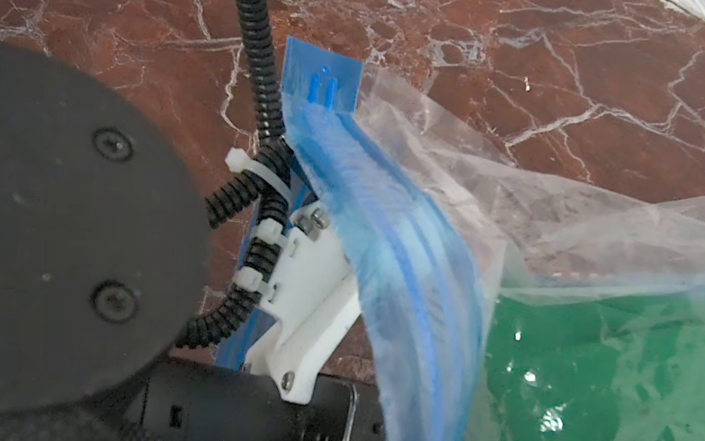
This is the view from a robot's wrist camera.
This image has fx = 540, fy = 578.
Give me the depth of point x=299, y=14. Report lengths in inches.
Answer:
Point x=299, y=14 sits about 17.2 in away.
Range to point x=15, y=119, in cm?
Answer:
It's about 8.8 cm away.
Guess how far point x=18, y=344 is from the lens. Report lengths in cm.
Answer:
It's 7.2 cm away.
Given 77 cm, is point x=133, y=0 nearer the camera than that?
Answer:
Yes
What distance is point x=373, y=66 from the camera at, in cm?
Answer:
That's 40.8 cm.
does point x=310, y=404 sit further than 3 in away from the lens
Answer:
Yes
